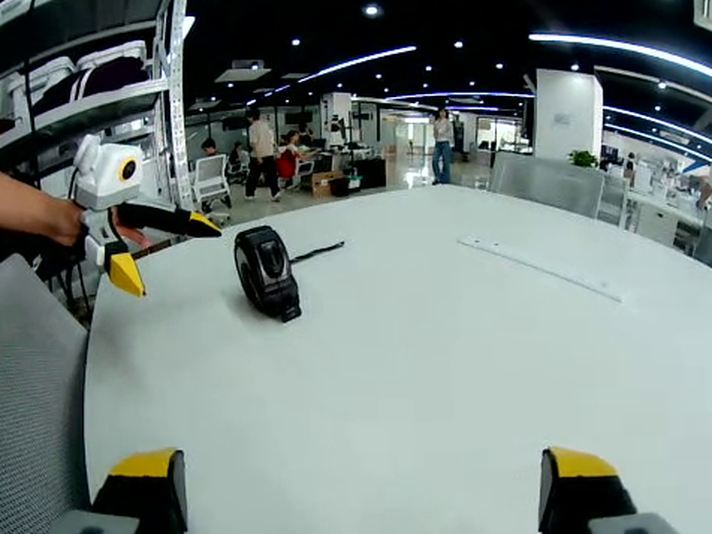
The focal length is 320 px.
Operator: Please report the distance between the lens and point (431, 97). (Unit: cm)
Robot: 583.9
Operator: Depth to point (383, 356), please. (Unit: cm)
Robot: 26.6
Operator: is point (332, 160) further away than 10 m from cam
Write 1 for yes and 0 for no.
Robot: 0
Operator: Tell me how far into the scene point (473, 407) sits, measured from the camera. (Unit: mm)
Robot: 204
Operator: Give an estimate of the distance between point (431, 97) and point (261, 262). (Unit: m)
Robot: 6.775
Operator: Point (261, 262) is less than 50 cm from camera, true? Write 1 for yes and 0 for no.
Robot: 1
